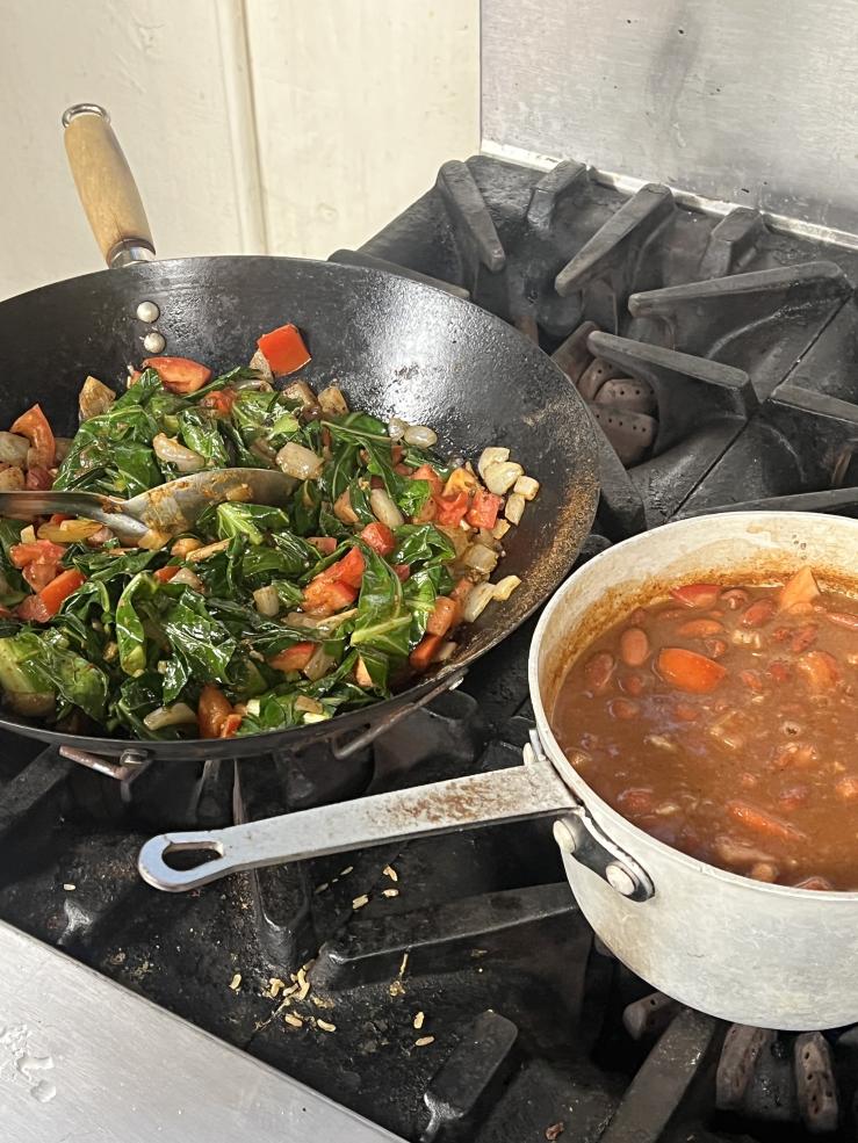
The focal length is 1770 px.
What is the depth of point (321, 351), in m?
1.061
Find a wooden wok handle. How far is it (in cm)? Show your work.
Position in the image: (106, 186)
Edges: (77, 103), (132, 261)
Size in the image = sqrt((132 - 77)^2 + (261 - 103)^2) = 167 px
Physical size ≈ 9.8 cm
Depth = focal length * physical size / size in the image = 1770 * 9.8 / 167 = 103.9 cm
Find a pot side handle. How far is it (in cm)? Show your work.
Position in the image: (360, 823)
Edges: (137, 865), (562, 785)
Size in the image = sqrt((562 - 137)^2 + (865 - 785)^2) = 432 px
Physical size ≈ 16.2 cm
Depth = focal length * physical size / size in the image = 1770 * 16.2 / 432 = 66.4 cm
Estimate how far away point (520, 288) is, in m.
1.135
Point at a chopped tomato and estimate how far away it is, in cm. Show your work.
Position in the image: (764, 822)
Edges: (727, 805), (805, 840)
Size in the image = sqrt((805 - 727)^2 + (840 - 805)^2) = 85 px
Physical size ≈ 3.4 cm
Depth = focal length * physical size / size in the image = 1770 * 3.4 / 85 = 70.8 cm
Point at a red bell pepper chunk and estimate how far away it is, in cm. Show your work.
Position in the image: (179, 374)
Edges: (143, 363), (209, 380)
Size in the image = sqrt((209 - 143)^2 + (380 - 363)^2) = 68 px
Physical size ≈ 4.0 cm
Depth = focal length * physical size / size in the image = 1770 * 4.0 / 68 = 104.1 cm
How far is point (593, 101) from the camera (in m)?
1.193
